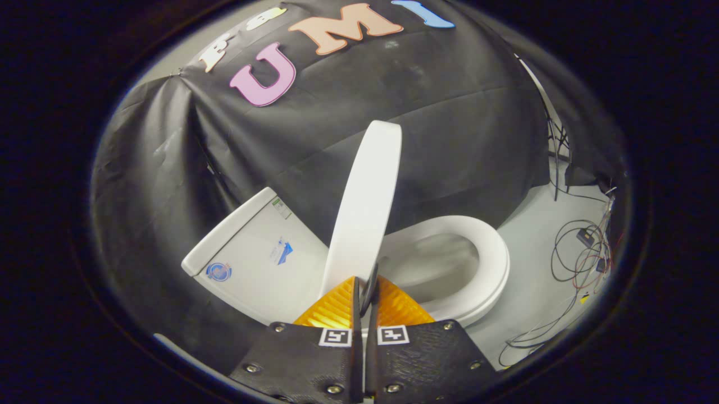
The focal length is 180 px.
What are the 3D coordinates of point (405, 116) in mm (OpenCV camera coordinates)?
(113, -305, 462)

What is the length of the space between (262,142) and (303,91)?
0.786 ft

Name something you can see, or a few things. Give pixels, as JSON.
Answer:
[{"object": "bowl", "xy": [432, 266]}, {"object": "white toilet lid", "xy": [365, 207]}, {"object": "white tank", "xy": [253, 264]}, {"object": "ring-shaped seat", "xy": [491, 252]}]

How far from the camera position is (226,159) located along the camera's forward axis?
0.545 meters

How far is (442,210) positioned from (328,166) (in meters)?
0.426

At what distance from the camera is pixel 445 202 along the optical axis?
0.596m

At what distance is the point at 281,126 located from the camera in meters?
0.493

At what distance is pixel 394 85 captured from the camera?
416mm

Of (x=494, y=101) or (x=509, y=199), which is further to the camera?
(x=509, y=199)

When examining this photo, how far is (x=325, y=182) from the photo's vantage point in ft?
1.965

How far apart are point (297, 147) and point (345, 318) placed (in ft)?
1.892

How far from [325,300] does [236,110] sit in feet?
2.416

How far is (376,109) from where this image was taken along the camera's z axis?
1.501 ft

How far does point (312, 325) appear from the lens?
0.258 ft

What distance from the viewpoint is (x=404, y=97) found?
1.425 feet

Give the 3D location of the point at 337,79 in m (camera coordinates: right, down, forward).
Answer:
(-0.083, -0.442, 0.411)
